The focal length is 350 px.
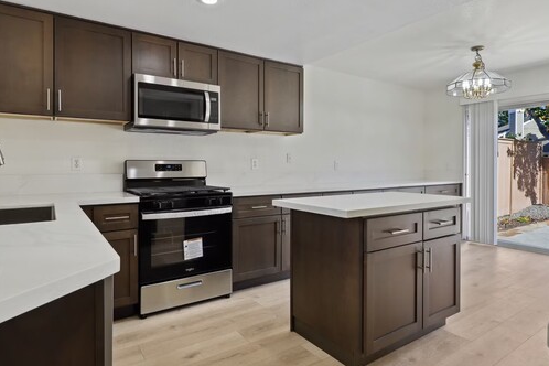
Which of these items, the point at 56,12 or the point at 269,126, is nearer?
the point at 56,12

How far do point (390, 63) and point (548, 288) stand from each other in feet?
9.12

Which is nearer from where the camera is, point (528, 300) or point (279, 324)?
point (279, 324)

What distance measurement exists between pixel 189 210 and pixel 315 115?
7.53 feet

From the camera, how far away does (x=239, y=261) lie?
121 inches

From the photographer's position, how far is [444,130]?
212 inches

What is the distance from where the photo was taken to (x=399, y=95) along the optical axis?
5.34 meters

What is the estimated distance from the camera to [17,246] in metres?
1.00

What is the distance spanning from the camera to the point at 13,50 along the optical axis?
7.60 feet

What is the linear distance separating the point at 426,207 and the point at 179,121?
6.65 feet

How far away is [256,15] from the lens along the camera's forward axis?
258cm

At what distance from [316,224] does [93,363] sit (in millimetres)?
1415

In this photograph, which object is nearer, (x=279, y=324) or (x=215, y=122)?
(x=279, y=324)

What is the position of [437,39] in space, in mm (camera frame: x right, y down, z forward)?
(1565, -1391, 3302)

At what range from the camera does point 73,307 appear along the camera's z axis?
92 centimetres

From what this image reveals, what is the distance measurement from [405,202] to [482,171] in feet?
11.5

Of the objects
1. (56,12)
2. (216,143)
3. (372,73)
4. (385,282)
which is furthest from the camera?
(372,73)

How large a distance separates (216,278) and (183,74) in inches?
70.7

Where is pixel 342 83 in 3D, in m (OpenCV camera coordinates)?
(0.91, -1.35, 4.62)

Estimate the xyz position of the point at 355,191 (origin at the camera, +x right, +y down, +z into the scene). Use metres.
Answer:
(0.87, 0.08, 3.78)

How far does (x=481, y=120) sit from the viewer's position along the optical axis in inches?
191

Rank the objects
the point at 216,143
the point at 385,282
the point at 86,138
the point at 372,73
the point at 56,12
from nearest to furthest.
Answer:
the point at 385,282 → the point at 56,12 → the point at 86,138 → the point at 216,143 → the point at 372,73

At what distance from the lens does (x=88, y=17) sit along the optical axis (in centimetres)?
253
